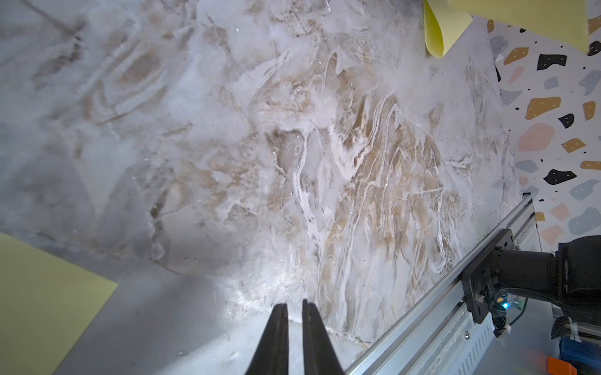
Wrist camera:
Q1. L/R offset to the yellow paper at pixel <53, 296> from the tips? No need to be exact.
A1. left 11 cm

